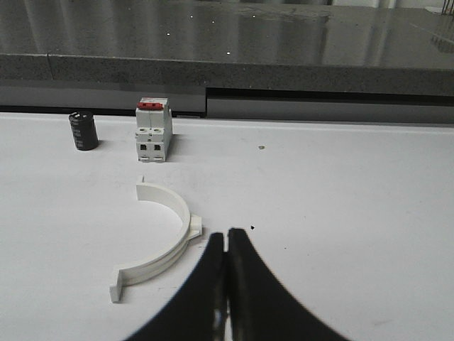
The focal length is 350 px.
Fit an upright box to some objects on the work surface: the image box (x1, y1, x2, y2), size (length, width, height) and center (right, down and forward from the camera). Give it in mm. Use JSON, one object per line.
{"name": "white curved plastic part", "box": [110, 176, 202, 303], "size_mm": [139, 72, 21], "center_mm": [-61, 59, 339]}

